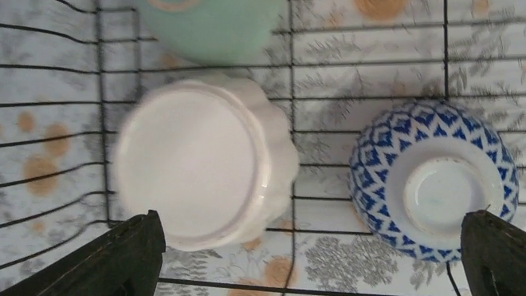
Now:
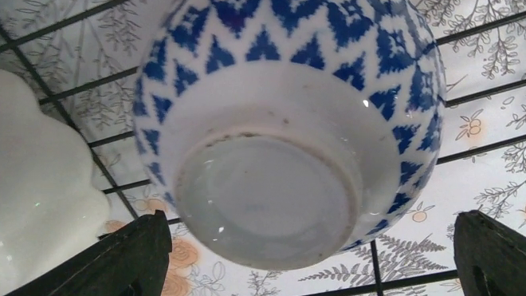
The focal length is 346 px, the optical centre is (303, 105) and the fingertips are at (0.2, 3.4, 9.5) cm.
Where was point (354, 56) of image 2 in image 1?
[493, 149]
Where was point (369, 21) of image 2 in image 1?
[498, 140]
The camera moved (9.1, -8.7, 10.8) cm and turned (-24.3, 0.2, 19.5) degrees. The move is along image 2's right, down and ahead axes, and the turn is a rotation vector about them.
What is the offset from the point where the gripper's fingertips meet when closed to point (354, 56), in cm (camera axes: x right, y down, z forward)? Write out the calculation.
Same point in image 1: (493, 149)
Lens distortion: small
With the camera's turn undone = (493, 149) rotated by (24.3, -0.2, -19.5) degrees = (484, -71)
Disparity in x = 484 - 354 = 130 px
Pixels from centre = 484 - 303 = 181 px
Depth = (focal length * move right - pixels from centre * move ahead) / disparity = (346 * 9.1 - 181 * 10.8) / 130 = (3148.6 - 1954.8) / 130 = 1193.8 / 130 = 9.2 cm
Right of the camera = (x - centre x) * depth / focal length = (354 - 303) * 9.2 / 346 = 1.4 cm
Down from the camera = (y - centre y) * depth / focal length = (56 - 105) * 9.2 / 346 = -1.3 cm
From the fingertips = (right, down, depth) - fingertips = (1.4, -1.3, 9.2) - (0.2, 3.4, 9.5) = (1.2, -4.7, -0.3) cm
Would the fingertips close on that exact spot? no
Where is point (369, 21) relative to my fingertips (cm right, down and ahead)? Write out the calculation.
Same point in image 1: (498, 140)
Lens distortion: small
With the camera's turn undone = (498, 140) rotated by (24.3, -0.2, -19.5) degrees = (488, -84)
Disparity in x = 488 - 369 = 119 px
Pixels from centre = 488 - 303 = 185 px
Depth = (focal length * move right - pixels from centre * move ahead) / disparity = (346 * 9.1 - 185 * 10.8) / 119 = (3148.6 - 1998) / 119 = 1150.6 / 119 = 9.7 cm
Right of the camera = (x - centre x) * depth / focal length = (369 - 303) * 9.7 / 346 = 1.9 cm
Down from the camera = (y - centre y) * depth / focal length = (21 - 105) * 9.7 / 346 = -2.4 cm
From the fingertips = (right, down, depth) - fingertips = (1.9, -2.4, 9.7) - (0.2, 3.4, 9.5) = (1.7, -5.8, 0.2) cm
Would the fingertips close on that exact spot? no
